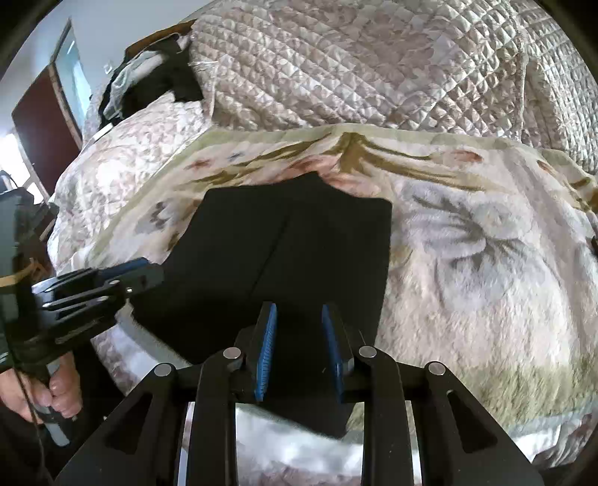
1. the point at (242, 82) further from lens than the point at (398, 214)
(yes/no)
Yes
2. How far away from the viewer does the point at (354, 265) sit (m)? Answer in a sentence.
Along the camera's viewing axis, the point at (354, 265) is 0.166m out.
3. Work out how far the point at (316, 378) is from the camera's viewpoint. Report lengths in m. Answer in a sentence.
Measured from the camera, the point at (316, 378) is 0.129m away.
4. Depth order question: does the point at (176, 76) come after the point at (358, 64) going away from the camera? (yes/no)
Yes
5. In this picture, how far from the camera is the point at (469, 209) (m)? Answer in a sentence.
The camera sees the point at (469, 209) at a depth of 0.200m.
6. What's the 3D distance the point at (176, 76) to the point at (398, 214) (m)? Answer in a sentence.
A string stretched from the point at (176, 76) to the point at (398, 214) would measure 0.661m.
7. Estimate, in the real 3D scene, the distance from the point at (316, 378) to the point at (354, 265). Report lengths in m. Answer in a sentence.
The point at (316, 378) and the point at (354, 265) are 0.084m apart.
